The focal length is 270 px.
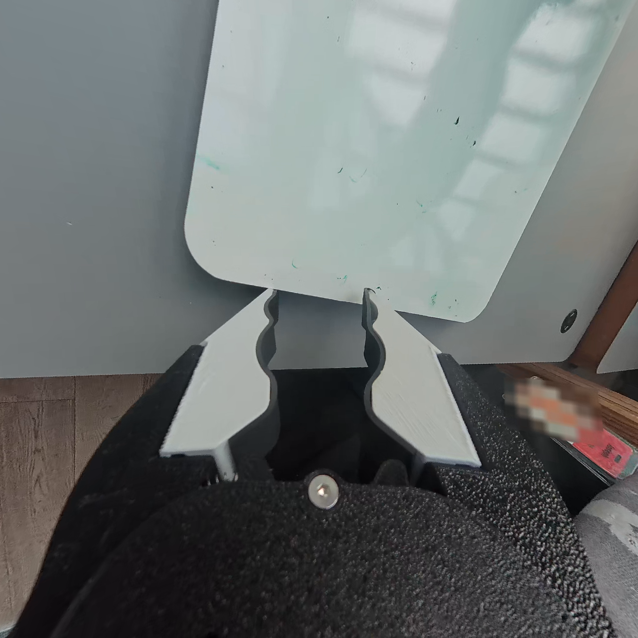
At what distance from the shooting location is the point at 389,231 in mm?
159

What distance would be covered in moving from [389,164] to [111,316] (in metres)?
0.157

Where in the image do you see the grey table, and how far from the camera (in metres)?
[96, 172], 0.103 metres

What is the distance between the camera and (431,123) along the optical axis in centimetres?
14.6

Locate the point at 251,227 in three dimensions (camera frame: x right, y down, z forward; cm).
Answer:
(-3.1, -4.2, 12.3)

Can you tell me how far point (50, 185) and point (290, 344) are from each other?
128 millimetres

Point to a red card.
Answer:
[604, 452]

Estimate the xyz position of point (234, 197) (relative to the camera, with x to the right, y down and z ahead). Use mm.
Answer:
(-37, -53, 116)

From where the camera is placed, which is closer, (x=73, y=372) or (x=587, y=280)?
(x=73, y=372)

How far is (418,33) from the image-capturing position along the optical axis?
0.409 ft

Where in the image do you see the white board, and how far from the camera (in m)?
[362, 155], 0.135 m

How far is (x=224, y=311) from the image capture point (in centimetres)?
14.6

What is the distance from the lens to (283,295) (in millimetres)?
158

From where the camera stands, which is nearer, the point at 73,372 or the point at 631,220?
the point at 73,372

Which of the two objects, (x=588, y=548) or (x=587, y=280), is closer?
(x=588, y=548)

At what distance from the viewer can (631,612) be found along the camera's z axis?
0.206 m

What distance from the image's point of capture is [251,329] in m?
0.103

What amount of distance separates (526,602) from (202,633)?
4.7cm

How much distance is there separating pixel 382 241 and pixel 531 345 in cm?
30.1

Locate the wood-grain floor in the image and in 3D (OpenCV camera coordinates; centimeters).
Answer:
[38,431], at (-82.4, 33.1, 78.5)

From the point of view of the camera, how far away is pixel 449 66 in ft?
0.451
